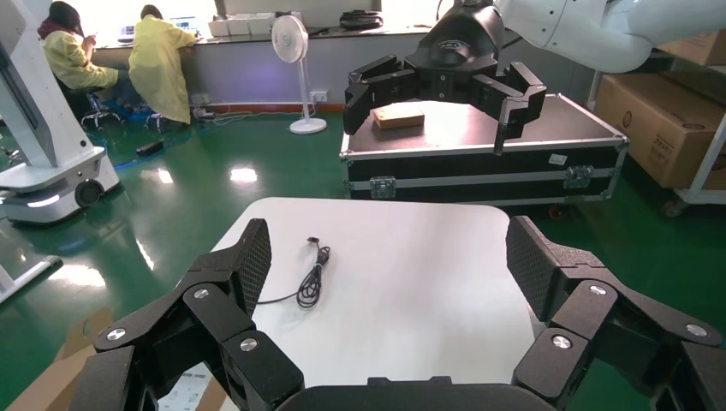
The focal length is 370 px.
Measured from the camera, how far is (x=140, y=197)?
7.297ft

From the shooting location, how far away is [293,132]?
3245mm

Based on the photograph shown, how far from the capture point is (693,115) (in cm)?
193.1

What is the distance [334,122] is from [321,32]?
785 millimetres

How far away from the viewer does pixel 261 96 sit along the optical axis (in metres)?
3.54

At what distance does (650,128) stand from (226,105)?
3.35 meters

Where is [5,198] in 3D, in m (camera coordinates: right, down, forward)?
(-1.874, -0.063, 1.933)

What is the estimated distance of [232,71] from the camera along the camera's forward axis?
3424mm

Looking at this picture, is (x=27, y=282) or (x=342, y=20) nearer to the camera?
(x=27, y=282)

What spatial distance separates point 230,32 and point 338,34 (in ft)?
3.21

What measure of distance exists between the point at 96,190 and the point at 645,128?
319.7 cm

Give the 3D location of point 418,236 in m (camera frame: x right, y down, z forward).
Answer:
(0.129, 0.063, 0.890)

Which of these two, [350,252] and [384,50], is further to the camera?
[384,50]

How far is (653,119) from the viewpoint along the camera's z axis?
201.5cm

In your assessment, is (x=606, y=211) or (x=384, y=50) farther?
(x=384, y=50)

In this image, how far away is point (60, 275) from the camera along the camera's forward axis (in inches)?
64.37

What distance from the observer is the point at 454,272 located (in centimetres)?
78.5

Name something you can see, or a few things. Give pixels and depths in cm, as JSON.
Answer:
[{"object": "black flight case", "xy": [479, 155], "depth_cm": 171.1}]
